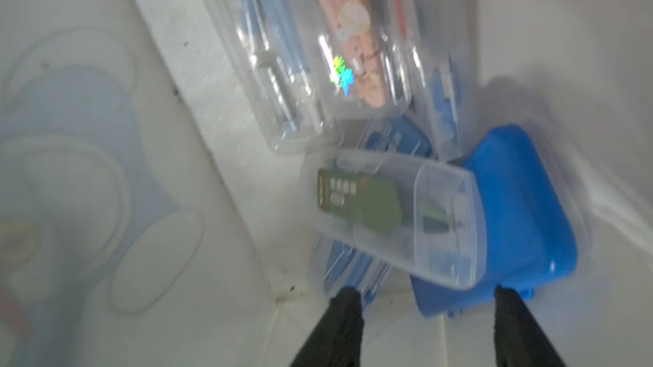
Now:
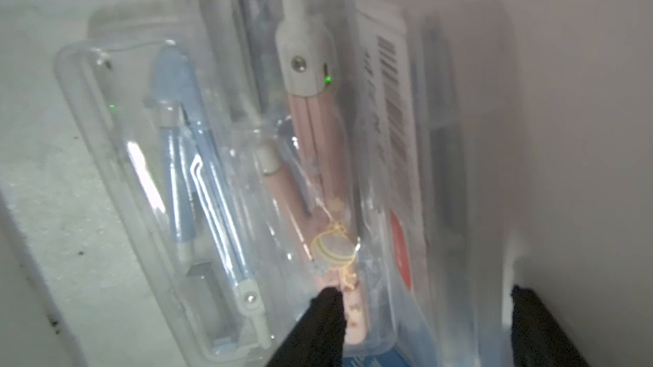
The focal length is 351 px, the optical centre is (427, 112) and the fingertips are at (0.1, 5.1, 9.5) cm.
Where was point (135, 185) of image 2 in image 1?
out of view
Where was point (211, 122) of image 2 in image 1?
out of view
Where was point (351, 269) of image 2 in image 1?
[369, 35]
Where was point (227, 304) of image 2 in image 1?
[288, 92]
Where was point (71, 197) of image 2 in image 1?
out of view
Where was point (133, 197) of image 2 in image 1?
out of view
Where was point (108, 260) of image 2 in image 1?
[205, 51]
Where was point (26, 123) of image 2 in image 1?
out of view
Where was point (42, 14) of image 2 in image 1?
out of view
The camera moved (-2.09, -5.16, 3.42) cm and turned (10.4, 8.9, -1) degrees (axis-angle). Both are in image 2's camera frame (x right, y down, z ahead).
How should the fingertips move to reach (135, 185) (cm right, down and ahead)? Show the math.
Match in image 1: out of view, so can't triangulate
Depth ≈ 13.2 cm
Right of the camera = (x - centre x) * depth / focal length = (135 - 427) * 13.2 / 351 = -11.0 cm
Down from the camera = (y - centre y) * depth / focal length = (185 - 112) * 13.2 / 351 = 2.7 cm
From the fingertips = (right, down, depth) - fingertips = (-11.0, 2.7, 13.2) - (0.1, 5.1, 9.5) = (-11.1, -2.4, 3.7) cm
Between the fingers? no
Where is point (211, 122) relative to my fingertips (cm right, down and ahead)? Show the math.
Match in image 1: out of view, so can't triangulate
Depth ≈ 12.2 cm
Right of the camera = (x - centre x) * depth / focal length = (211 - 427) * 12.2 / 351 = -7.5 cm
Down from the camera = (y - centre y) * depth / focal length = (122 - 112) * 12.2 / 351 = 0.3 cm
From the fingertips = (right, down, depth) - fingertips = (-7.5, 0.3, 12.2) - (0.1, 5.1, 9.5) = (-7.6, -4.8, 2.7) cm
Between the fingers? no
